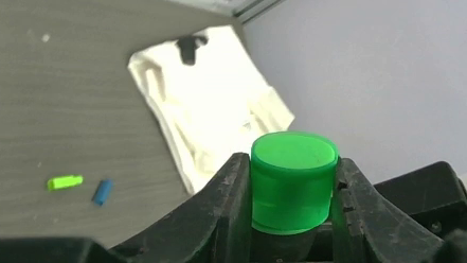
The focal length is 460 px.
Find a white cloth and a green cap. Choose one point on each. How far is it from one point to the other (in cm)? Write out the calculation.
White cloth: at (212, 99), depth ≈ 71.8 cm
Green cap: at (292, 155), depth ≈ 13.4 cm
Gap in the image plane ≈ 13.6 cm
Depth gap = 71.8 − 13.4 = 58.4 cm
Distance = √(gap in the image plane² + depth gap²) = √(13.6² + 58.4²) = 60.0 cm
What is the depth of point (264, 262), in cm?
17.4
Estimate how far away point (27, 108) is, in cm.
51.3
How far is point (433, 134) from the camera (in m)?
0.716
